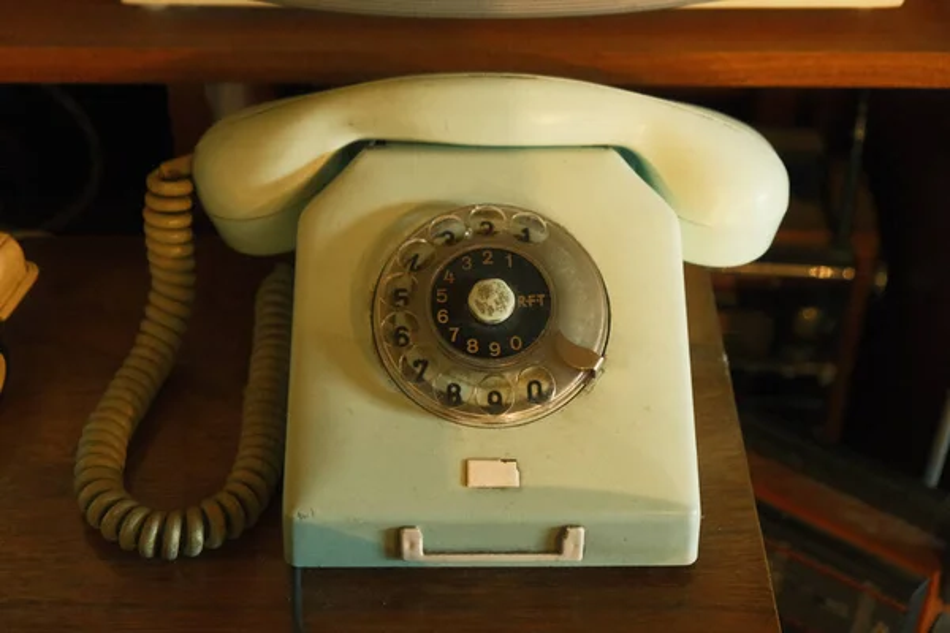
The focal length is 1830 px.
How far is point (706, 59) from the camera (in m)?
0.727
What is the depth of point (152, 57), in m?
0.729
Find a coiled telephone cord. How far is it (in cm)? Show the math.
Location: (151, 379)
Endpoints: (173, 559), (189, 157)
Span in pixels = sqrt((189 - 173)^2 + (559 - 157)^2) = 402 px
Actual span ≈ 16.2 cm
Depth = focal length * actual span / span in pixels = 1830 * 16.2 / 402 = 73.7 cm
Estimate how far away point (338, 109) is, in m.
0.704
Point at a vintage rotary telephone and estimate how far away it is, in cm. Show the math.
Location: (450, 322)
Endpoints: (83, 442), (786, 208)
Span in pixels = sqrt((786 - 83)^2 + (442 - 208)^2) = 741 px
Actual span ≈ 28.2 cm
Depth = focal length * actual span / span in pixels = 1830 * 28.2 / 741 = 69.6 cm
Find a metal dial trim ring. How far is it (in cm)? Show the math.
Location: (490, 315)
Endpoints: (372, 303), (607, 328)
Span in pixels = sqrt((607 - 372)^2 + (328 - 303)^2) = 236 px
Actual span ≈ 8.9 cm
Depth = focal length * actual span / span in pixels = 1830 * 8.9 / 236 = 69.0 cm
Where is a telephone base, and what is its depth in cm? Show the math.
Location: (521, 470)
Endpoints: (433, 147), (531, 565)
Span in pixels = sqrt((531 - 433)^2 + (565 - 147)^2) = 429 px
Actual span ≈ 16.0 cm
Depth = focal length * actual span / span in pixels = 1830 * 16.0 / 429 = 68.3 cm
